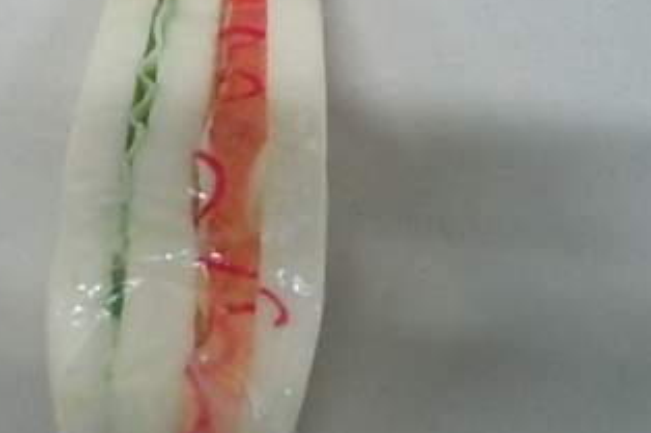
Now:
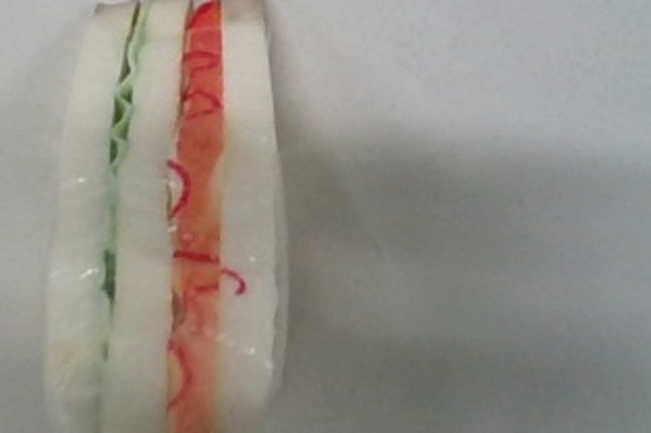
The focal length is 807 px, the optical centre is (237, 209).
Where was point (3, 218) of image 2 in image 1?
[21, 207]
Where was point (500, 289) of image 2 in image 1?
[587, 273]
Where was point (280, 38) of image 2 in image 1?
out of view
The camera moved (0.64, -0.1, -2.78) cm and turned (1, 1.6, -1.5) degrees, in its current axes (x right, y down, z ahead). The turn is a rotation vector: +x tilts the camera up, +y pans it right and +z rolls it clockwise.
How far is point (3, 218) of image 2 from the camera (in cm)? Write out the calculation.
In image 1: (21, 207)
Lens distortion: small
Without the rotation = (21, 207) rotated by (-1, -1.6, 1.5) degrees = (-3, 215)
Parallax in x = -3 - 3 = -6 px, too small to triangulate
Depth by eye ≈ 24.0 cm
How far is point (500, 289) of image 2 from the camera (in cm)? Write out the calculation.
In image 1: (587, 273)
Lens distortion: small
Without the rotation = (587, 273) rotated by (-1, -1.6, 1.5) degrees = (559, 295)
Parallax in x = 559 - 500 = 59 px
Pixels from centre = 559 - 237 = 322 px
Depth = (focal length · move right - pixels from centre · move ahead) / parallax = (807 · 0.64 - 322 · (-2.78)) / 59 = (516.48 - (-895.16)) / 59 = 1411.64 / 59 = 23.9 cm
